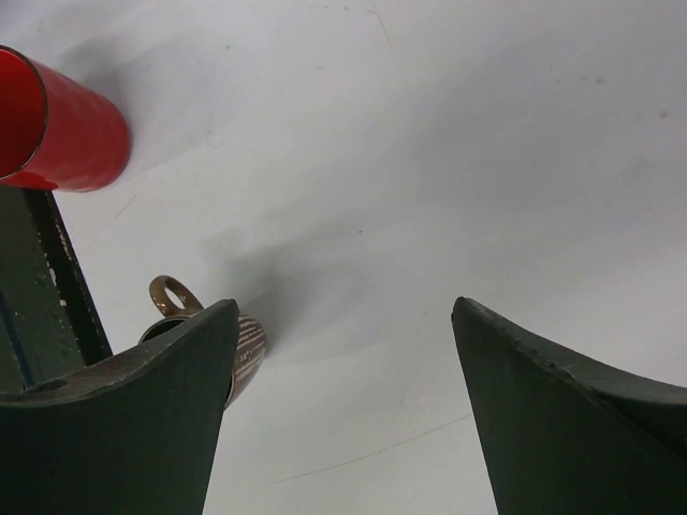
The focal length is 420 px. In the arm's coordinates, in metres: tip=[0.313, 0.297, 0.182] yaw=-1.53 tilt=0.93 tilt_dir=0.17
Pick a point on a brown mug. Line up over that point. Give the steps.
Brown mug: at (251, 348)
Spot straight below the gripper: (383, 290)
Offset right in the image ≈ -0.083 m
Offset up in the image ≈ -0.037 m
Image right, in the arm's axes = (cos(yaw), sin(yaw)) = (cos(-1.53), sin(-1.53)) = (0.041, -0.999)
Image up, in the arm's axes = (-sin(yaw), cos(yaw)) = (0.999, 0.041)
Move = offset right * image right + offset up * image up = -0.083 * (0.041, -0.999) + (-0.037) * (0.999, 0.041) = (-0.040, 0.081) m
Goal = tip + move = (0.313, 0.297) + (-0.040, 0.081) = (0.273, 0.378) m
Distance to move = sqrt((-0.040)^2 + 0.081^2) = 0.090 m
Lined up before moving (within 0.02 m)? 0.090 >= 0.02, so no
